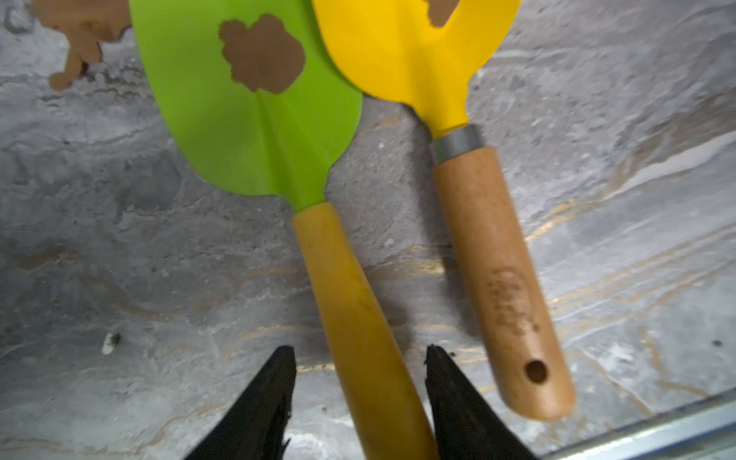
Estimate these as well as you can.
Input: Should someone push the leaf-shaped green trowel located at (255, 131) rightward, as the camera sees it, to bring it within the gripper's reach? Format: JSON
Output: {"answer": "yes"}
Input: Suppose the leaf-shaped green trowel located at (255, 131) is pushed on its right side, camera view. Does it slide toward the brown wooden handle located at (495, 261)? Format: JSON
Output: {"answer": "no"}
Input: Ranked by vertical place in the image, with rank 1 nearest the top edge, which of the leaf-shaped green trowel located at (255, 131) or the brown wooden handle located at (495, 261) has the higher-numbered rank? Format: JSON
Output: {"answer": "the brown wooden handle"}
